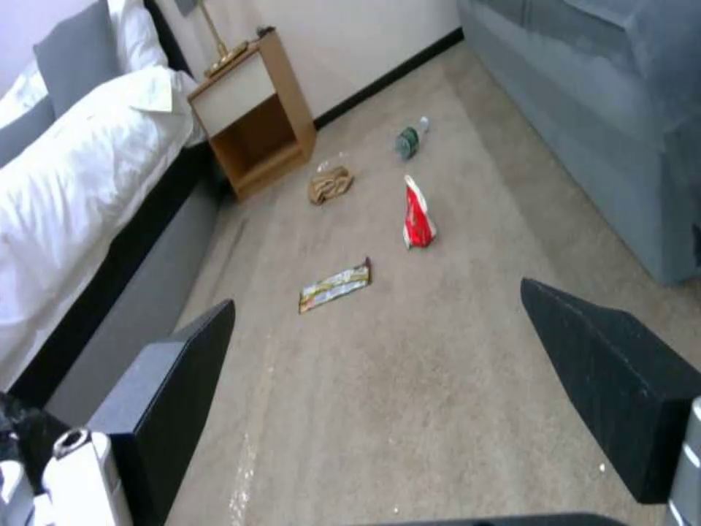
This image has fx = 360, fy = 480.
Q: Is the surface at (560, 276) or the surface at (252, 127) the nearer one? Answer in a sentence.
A: Comparing how far the surface at (560, 276) and the surface at (252, 127) are from the camera, the nearer is the surface at (560, 276).
Q: Could you work out the distance between the surface at (431, 174) and the surface at (541, 474)? Answer in a sentence.
A: The surface at (541, 474) lies at a distance from the surface at (431, 174) of about 28.8 inches.
Q: Say the depth of the surface at (449, 167). Use a full sentence.
A: The distance between the camera and the surface at (449, 167) comes out to 40.9 inches.
Q: How far off is the surface at (393, 383) from the surface at (33, 225)? Answer in a sentence.
A: The surface at (33, 225) and the surface at (393, 383) sit about 36.3 inches from each other.
Q: Can you tell me which is farther away, the surface at (33, 225) or the surface at (393, 383)? Answer in a sentence.
A: Comparing how far the surface at (33, 225) and the surface at (393, 383) are from the camera, the farther is the surface at (33, 225).
Q: Depth reading at the surface at (431, 174)? Answer in a sentence.
A: The distance from the camera to the surface at (431, 174) is 41.9 inches.
Q: What's the depth of the surface at (541, 474) in this frame? Answer in a sentence.
A: In this image, the depth of the surface at (541, 474) is roughly 17.4 inches.
